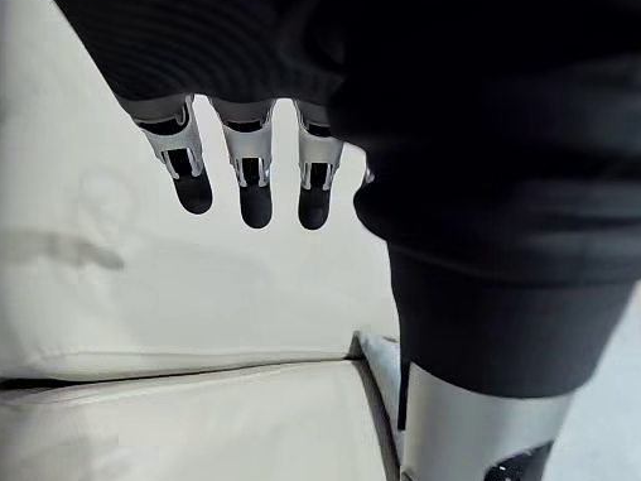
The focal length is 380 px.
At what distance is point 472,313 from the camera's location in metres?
0.067

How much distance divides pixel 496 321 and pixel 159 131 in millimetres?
111

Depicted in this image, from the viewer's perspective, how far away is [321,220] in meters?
0.191

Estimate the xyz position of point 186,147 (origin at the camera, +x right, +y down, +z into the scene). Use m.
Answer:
(-0.046, -0.032, 0.138)

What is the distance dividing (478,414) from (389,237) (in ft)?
0.132

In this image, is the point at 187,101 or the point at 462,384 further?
the point at 187,101

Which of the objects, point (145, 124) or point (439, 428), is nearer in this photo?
point (439, 428)

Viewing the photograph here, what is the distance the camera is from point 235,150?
156 millimetres

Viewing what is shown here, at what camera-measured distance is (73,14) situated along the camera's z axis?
73 millimetres

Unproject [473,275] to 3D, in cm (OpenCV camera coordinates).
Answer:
(2.6, 0.6, 6.4)

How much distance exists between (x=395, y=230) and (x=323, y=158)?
3.27 inches

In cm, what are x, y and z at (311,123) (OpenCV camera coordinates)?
(-0.3, -3.5, 11.9)

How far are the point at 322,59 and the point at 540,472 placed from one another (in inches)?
3.62

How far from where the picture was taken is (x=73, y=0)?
0.070 m

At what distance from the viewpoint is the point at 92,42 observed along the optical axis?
0.258 feet

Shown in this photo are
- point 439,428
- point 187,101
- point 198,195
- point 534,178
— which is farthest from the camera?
point 198,195

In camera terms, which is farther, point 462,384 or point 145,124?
point 145,124

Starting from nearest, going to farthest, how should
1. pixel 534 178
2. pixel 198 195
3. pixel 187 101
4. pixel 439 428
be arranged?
pixel 534 178, pixel 439 428, pixel 187 101, pixel 198 195

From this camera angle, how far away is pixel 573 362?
0.067 meters

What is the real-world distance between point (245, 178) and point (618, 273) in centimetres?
13.8

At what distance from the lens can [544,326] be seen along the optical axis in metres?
0.064

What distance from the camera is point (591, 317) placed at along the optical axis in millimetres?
64

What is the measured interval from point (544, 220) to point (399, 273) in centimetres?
2.9
